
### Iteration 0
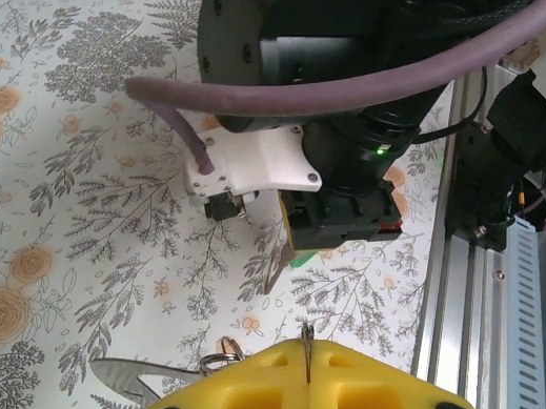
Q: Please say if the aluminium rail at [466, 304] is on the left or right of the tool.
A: right
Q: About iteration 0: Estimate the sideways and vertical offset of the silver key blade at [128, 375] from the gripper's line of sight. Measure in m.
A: left by 0.123 m; down by 0.158 m

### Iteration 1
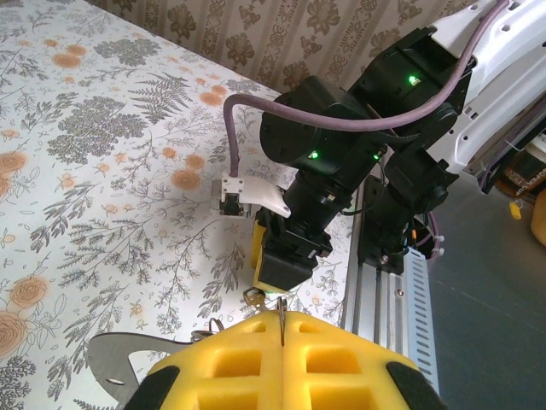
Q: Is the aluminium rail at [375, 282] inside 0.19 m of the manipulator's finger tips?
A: no
